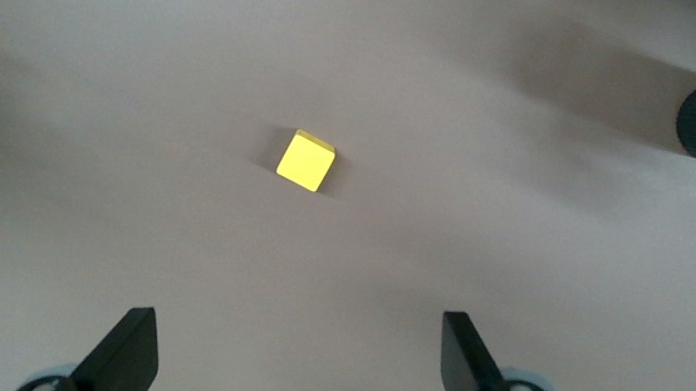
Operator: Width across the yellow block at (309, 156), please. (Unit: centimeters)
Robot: 4.9 cm
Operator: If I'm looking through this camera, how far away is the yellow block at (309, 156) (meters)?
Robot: 0.532 m
